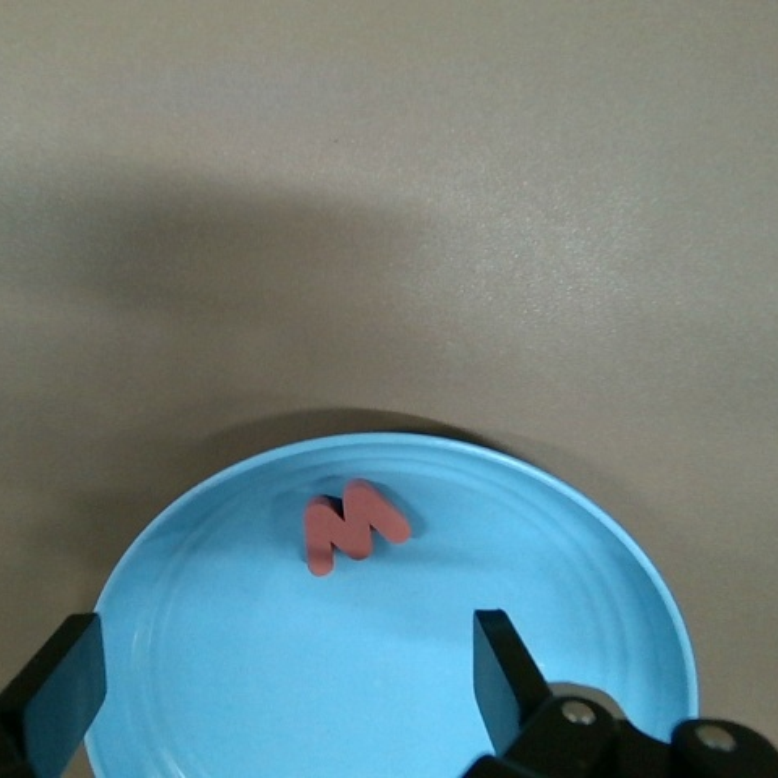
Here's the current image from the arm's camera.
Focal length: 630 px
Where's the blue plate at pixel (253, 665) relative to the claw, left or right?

The blue plate at pixel (253, 665)? left.

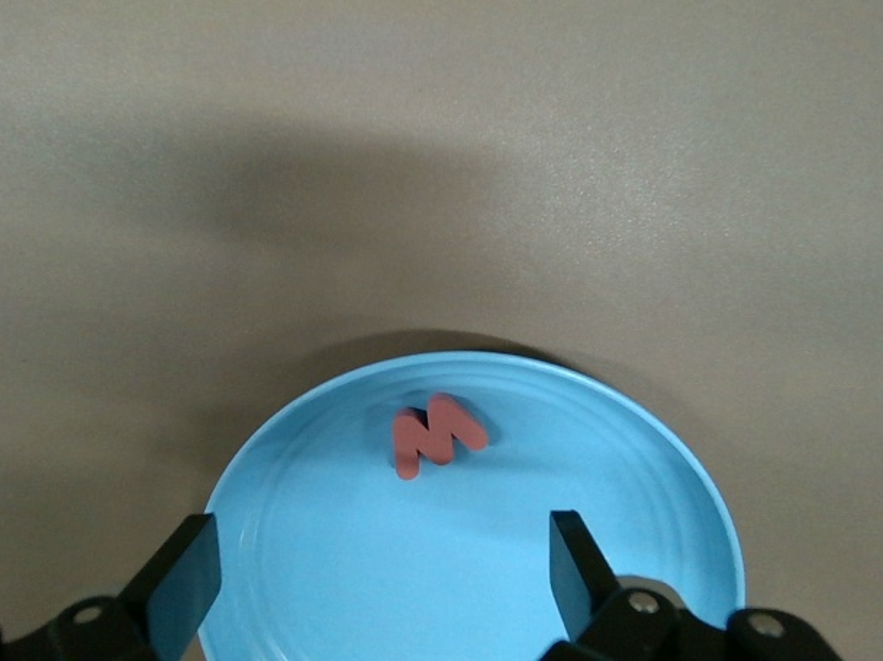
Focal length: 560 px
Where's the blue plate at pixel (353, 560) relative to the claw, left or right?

The blue plate at pixel (353, 560)? left.

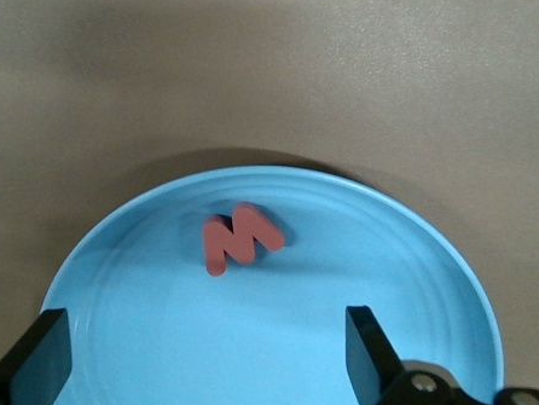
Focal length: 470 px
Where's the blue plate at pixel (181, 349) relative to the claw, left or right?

The blue plate at pixel (181, 349)? left.

